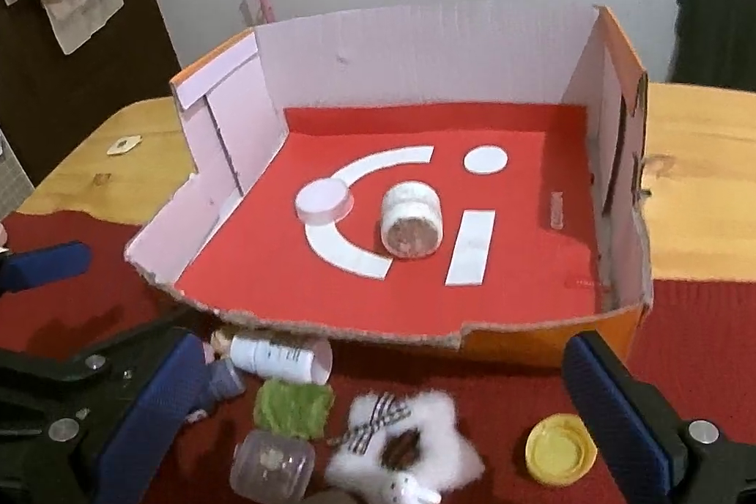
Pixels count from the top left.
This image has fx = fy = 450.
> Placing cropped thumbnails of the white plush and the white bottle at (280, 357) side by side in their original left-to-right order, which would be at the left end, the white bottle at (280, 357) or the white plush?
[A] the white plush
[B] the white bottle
B
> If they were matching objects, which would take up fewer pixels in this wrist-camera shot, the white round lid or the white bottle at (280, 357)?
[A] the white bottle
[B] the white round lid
B
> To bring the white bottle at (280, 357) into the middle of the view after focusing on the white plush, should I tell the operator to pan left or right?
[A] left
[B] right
A
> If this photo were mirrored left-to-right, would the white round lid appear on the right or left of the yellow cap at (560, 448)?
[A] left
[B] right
B
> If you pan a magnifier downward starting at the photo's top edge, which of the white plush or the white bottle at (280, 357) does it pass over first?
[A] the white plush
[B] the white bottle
B
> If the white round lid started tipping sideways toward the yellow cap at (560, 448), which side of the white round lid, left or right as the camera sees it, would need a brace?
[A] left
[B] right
B
